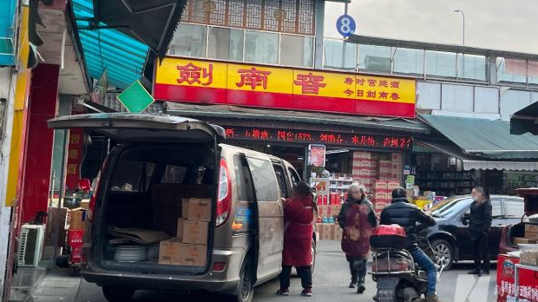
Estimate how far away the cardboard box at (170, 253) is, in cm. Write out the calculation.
Edge pixels: (170, 238), (170, 264)
True size ≈ 29.7 cm
Size in pixels = 264 − 238 = 26 px
Focal length ≈ 650 px
Depth = focal length × true size ÷ size in pixels = 650 × 29.7 ÷ 26 = 742.5 cm
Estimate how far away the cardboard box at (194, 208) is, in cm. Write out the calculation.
Edge pixels: (181, 209), (211, 209)
True size ≈ 34.5 cm
Size in pixels = 211 − 181 = 30 px
Depth = focal length × true size ÷ size in pixels = 650 × 34.5 ÷ 30 = 747.5 cm
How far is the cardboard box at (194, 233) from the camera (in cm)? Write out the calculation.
Edge pixels: (176, 233), (208, 233)
True size ≈ 36.5 cm
Size in pixels = 208 − 176 = 32 px
Depth = focal length × true size ÷ size in pixels = 650 × 36.5 ÷ 32 = 741.4 cm
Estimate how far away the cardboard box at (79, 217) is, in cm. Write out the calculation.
Edge pixels: (78, 207), (78, 229)
True size ≈ 34.0 cm
Size in pixels = 229 − 207 = 22 px
Depth = focal length × true size ÷ size in pixels = 650 × 34.0 ÷ 22 = 1004.5 cm
